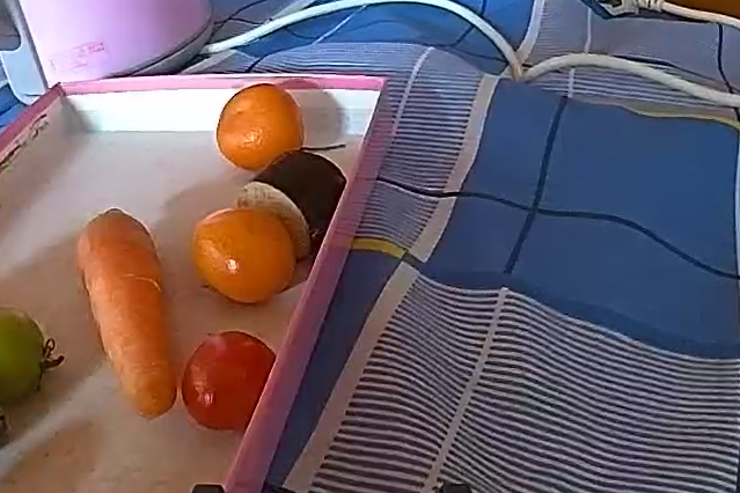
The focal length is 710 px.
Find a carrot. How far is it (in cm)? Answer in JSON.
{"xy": [116, 255], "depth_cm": 24.6}
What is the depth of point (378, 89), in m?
0.316
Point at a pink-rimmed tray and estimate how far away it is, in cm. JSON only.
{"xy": [90, 485], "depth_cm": 20.5}
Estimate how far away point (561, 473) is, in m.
0.200
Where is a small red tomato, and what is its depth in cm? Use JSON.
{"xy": [226, 375], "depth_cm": 20.7}
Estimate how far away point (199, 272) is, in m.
0.254
